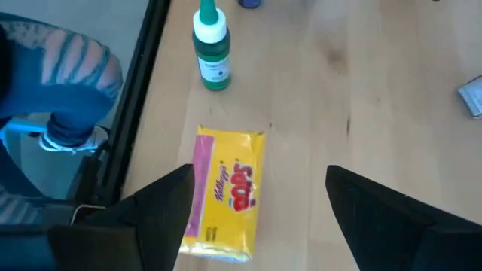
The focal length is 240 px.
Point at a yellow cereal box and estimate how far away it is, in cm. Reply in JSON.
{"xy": [220, 233], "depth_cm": 12.2}
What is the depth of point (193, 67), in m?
0.297
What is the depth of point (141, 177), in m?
0.255
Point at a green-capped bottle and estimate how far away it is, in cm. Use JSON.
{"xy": [212, 36], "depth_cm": 20.4}
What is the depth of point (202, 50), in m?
0.217
